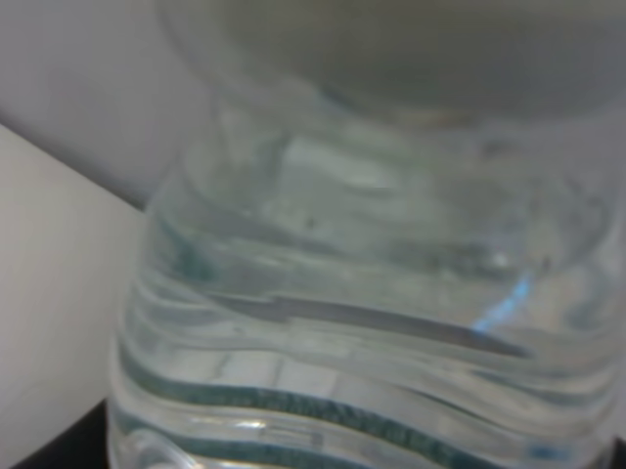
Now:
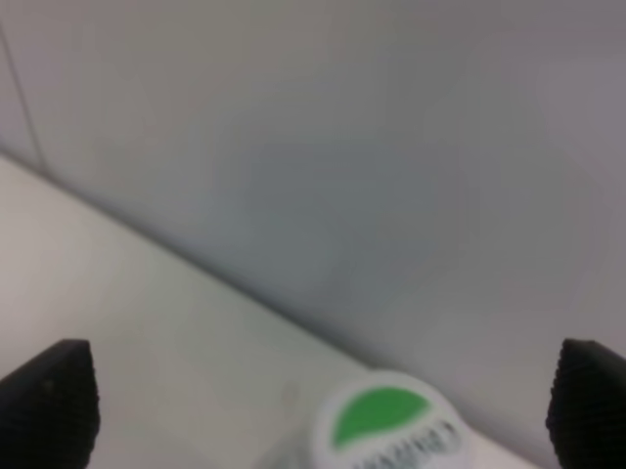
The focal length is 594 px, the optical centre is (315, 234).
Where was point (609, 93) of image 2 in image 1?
out of view
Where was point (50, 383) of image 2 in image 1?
on the gripper
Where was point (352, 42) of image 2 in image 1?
out of view
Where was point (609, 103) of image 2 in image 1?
out of view
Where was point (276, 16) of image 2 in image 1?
out of view
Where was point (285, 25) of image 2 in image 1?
out of view
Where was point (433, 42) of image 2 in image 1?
out of view
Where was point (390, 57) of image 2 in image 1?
out of view
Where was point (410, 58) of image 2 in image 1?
out of view
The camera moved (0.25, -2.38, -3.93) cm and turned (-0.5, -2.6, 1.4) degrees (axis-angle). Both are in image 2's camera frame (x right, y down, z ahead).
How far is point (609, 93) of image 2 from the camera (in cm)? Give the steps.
Match in image 1: out of view, so can't triangulate
Depth by eye: about 20.4 cm
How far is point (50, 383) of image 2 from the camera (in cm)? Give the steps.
Match in image 1: it moves with the camera, so can't triangulate
Depth by eye: about 9.4 cm
